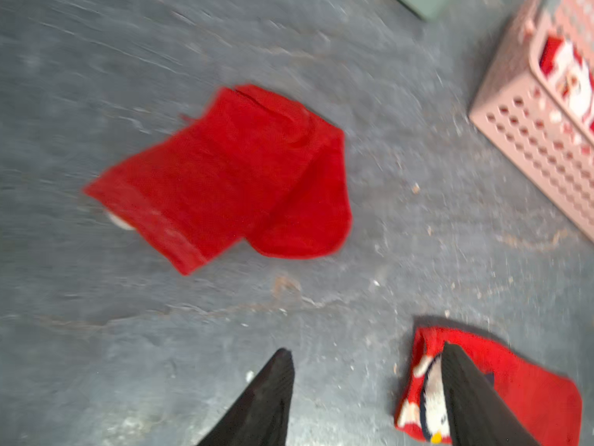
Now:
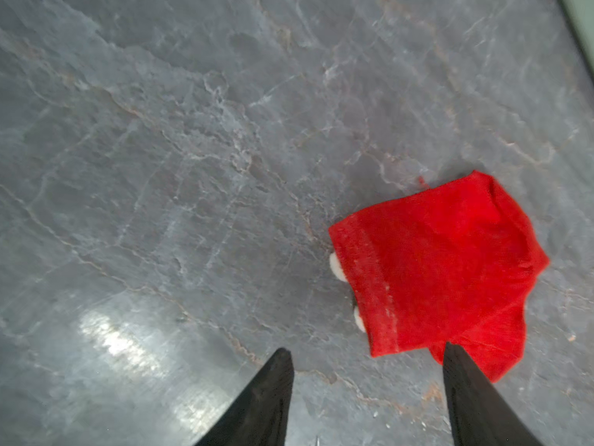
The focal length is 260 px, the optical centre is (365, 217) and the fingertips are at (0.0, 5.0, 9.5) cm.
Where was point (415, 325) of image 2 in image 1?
[205, 232]
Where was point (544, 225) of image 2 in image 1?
[345, 106]
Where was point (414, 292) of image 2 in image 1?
[187, 205]
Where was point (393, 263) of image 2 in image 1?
[159, 191]
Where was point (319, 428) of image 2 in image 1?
[171, 352]
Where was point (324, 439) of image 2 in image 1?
[180, 358]
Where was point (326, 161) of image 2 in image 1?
[68, 139]
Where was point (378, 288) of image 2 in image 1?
[149, 217]
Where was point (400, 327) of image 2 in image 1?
[192, 240]
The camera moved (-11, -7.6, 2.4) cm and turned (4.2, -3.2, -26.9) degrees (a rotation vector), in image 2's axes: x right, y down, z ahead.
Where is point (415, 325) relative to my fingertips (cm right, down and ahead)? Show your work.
Same point in image 1: (205, 232)
Lens distortion: small
Without the rotation = (205, 232) rotated by (-4.2, 3.2, 26.9) degrees = (230, 181)
Disparity in x = 230 - 415 = -185 px
Pixels from centre = 230 - 365 = -135 px
Depth = (focal length * move right - pixels from centre * move ahead) / disparity = (260 * (-11) - (-135) * 2.4) / (-185) = (-2860 - (-324)) / (-185) = -2536 / (-185) = 13.7 cm
Right of the camera: about 2.6 cm
Down from the camera: about 5.3 cm
Offset = (right, down, depth) - fingertips = (2.6, 5.3, 13.7) - (0.0, 5.0, 9.5) = (2.6, 0.3, 4.2) cm
Between the fingers? no
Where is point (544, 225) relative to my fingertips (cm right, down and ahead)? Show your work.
Same point in image 1: (345, 106)
Lens distortion: small
Without the rotation = (345, 106) rotated by (-4.2, 3.2, 26.9) degrees = (406, 133)
Disparity in x = 406 - 544 = -138 px
Pixels from centre = 406 - 365 = 41 px
Depth = (focal length * move right - pixels from centre * move ahead) / disparity = (260 * (-11) - 41 * 2.4) / (-138) = (-2860 - 98.4) / (-138) = -2958.4 / (-138) = 21.4 cm
Right of the camera = (x - centre x) * depth / focal length = (544 - 365) * 21.4 / 260 = 14.7 cm
Down from the camera = (y - centre y) * depth / focal length = (225 - 217) * 21.4 / 260 = 0.7 cm
Offset = (right, down, depth) - fingertips = (14.7, 0.7, 21.4) - (0.0, 5.0, 9.5) = (14.7, -4.3, 11.9) cm
Between the fingers? no
